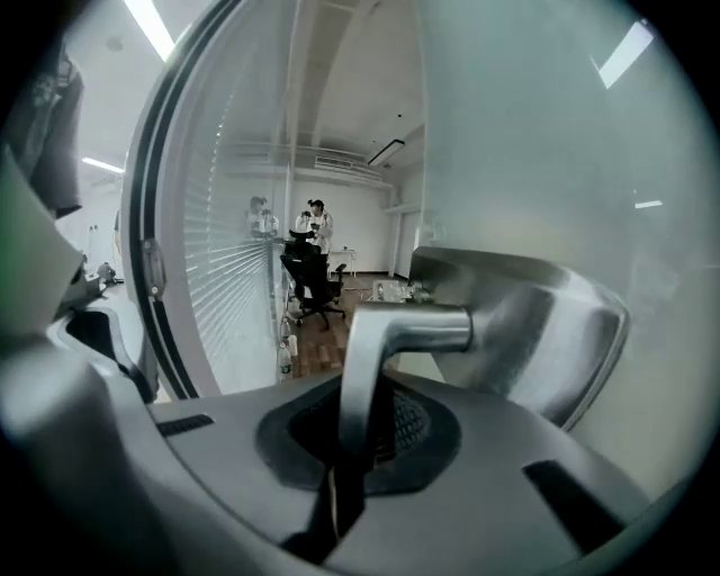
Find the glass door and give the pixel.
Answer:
(541,147)

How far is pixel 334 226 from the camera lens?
486.4cm

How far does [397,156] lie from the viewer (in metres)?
3.760

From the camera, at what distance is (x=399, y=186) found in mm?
4722

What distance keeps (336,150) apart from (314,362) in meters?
4.747

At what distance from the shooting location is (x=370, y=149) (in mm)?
3645

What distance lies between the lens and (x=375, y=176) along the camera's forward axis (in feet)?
14.600

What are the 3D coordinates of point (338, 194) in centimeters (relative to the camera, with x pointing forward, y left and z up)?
(466.3, 66.1, 269.5)

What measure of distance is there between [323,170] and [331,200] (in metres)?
0.891

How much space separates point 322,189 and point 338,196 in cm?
50.1

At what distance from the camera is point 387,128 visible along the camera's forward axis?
2719 mm

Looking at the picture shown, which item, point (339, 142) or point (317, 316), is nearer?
point (317, 316)

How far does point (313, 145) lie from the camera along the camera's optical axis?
138.87 inches

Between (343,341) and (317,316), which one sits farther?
(317,316)

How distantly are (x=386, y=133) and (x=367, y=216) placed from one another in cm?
248.2

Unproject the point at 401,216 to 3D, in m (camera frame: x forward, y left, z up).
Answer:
(5.000, -1.266, 2.129)

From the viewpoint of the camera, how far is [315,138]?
3.225 meters
